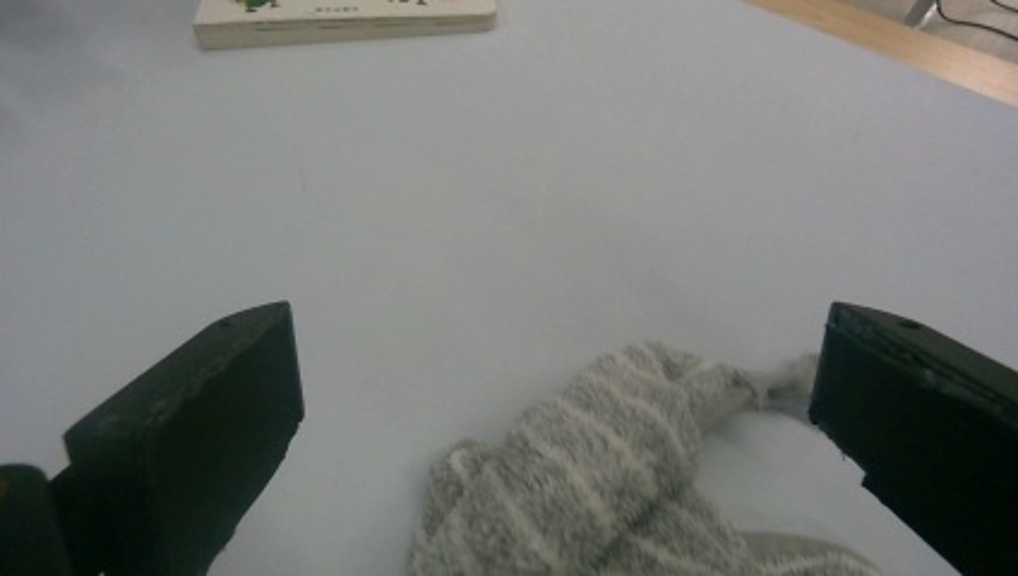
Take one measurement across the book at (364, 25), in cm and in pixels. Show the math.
Actual size: about 17.7 cm
Edge pixels: (195, 25), (493, 25)
Size in pixels = 493 - 195 = 298 px
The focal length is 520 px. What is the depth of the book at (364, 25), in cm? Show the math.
Distance from the camera = focal length * actual size / size in pixels = 520 * 17.7 / 298 = 30.9 cm
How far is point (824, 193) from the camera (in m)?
0.254
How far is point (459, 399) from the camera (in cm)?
19.2
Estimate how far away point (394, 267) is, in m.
0.225
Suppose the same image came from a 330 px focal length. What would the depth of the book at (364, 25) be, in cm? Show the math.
Distance from the camera = focal length * actual size / size in pixels = 330 * 17.7 / 298 = 19.6 cm
